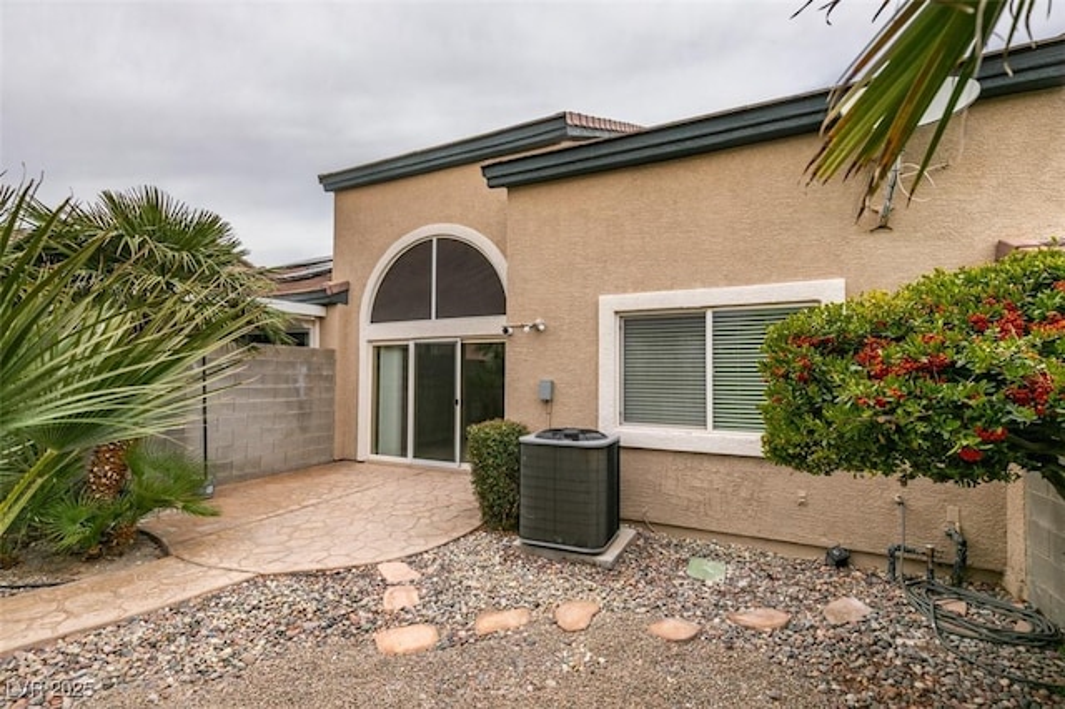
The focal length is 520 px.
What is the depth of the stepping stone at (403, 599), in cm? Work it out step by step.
Opposite edges: (382, 598), (419, 598)
Actual size ≈ 39.7 cm
Size in the image = 419 - 382 = 37 px
Distance = focal length · actual size / size in the image = 520 · 39.7 / 37 = 557.9 cm
